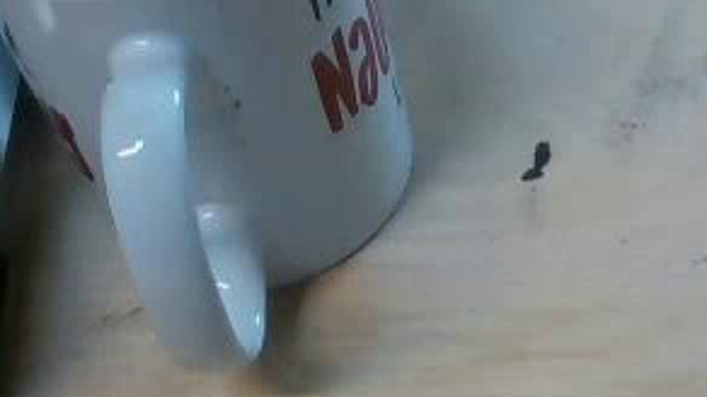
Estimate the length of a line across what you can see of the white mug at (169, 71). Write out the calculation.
Real size: about 7.4 cm
Endpoints: (45, 103), (379, 20)
Apparent size = sqrt((379 - 45)^2 + (103 - 20)^2) = 344 px
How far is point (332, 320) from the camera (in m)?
0.350
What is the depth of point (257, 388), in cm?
34.2
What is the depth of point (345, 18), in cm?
31.3
